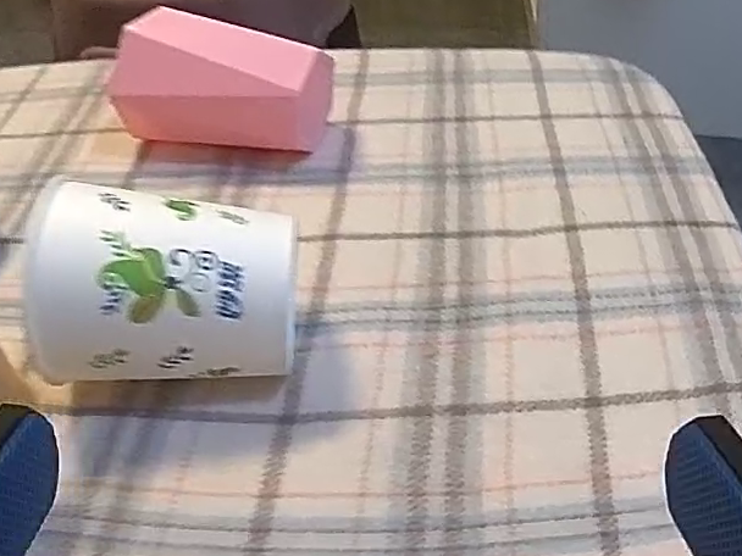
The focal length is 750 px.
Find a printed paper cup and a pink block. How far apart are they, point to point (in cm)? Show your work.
Printed paper cup: at (137, 282), depth ≈ 21.5 cm
Pink block: at (192, 78), depth ≈ 34.1 cm
Gap in the image plane ≈ 8.2 cm
Depth gap = 34.1 − 21.5 = 12.6 cm
Straight-line distance = √(gap in the image plane² + depth gap²) = √(8.2² + 12.6²) = 15.0 cm
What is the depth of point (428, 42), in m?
1.691
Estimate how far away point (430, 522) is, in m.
0.204
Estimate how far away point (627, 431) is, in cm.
22.3
